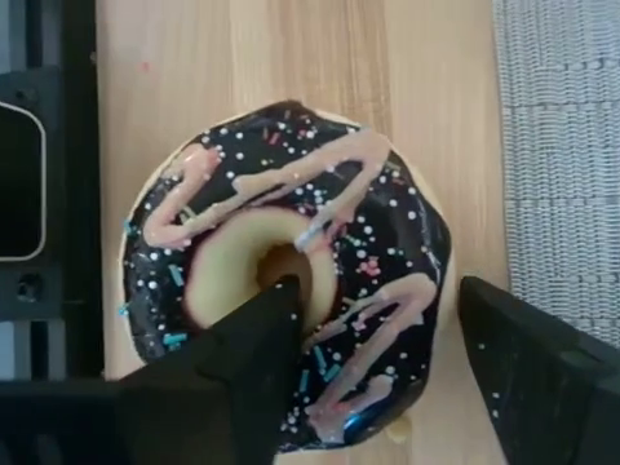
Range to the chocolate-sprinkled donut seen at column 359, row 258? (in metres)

0.093

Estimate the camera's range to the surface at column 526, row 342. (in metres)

0.070

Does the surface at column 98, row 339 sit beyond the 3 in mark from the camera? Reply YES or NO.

YES

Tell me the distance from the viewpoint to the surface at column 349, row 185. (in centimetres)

9.5

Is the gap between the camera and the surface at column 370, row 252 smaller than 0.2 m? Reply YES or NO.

YES

